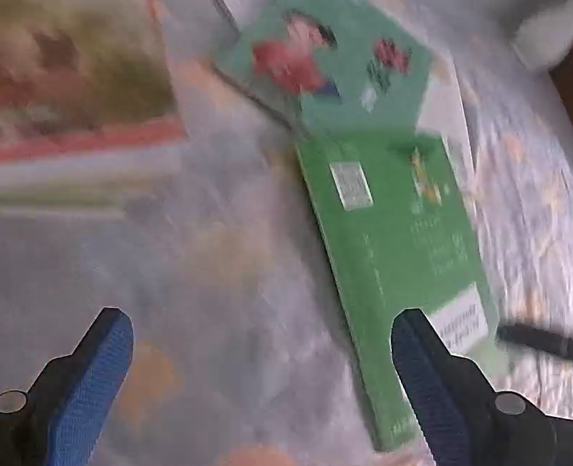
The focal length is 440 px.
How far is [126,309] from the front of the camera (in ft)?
0.678

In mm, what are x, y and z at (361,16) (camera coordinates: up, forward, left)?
(214, 392, -77)

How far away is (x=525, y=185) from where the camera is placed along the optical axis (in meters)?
0.452

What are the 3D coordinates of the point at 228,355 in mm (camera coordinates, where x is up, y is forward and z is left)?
(-65, 225, 30)

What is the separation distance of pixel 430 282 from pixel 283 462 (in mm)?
166

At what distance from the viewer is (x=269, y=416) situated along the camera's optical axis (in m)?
0.223

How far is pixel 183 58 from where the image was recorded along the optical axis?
0.277 meters

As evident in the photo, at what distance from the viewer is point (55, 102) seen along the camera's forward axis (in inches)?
7.22

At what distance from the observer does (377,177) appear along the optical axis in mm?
316

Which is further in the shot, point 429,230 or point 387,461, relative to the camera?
point 429,230

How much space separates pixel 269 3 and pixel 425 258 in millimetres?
246

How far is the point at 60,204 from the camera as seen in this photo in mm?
202

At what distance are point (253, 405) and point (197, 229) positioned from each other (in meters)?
0.102

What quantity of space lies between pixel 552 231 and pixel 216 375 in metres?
0.429

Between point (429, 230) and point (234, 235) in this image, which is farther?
point (429, 230)

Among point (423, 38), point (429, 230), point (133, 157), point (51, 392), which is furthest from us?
point (423, 38)

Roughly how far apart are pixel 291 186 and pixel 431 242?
0.403 ft

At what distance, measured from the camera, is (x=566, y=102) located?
2.198ft

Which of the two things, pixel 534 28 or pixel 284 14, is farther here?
pixel 534 28

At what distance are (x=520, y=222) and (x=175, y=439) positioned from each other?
1.287 feet

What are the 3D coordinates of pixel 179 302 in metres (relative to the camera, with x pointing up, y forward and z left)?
(-0.036, 0.222, 0.055)

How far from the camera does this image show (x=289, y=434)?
224mm

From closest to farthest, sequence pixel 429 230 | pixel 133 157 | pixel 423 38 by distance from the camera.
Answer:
pixel 133 157, pixel 429 230, pixel 423 38
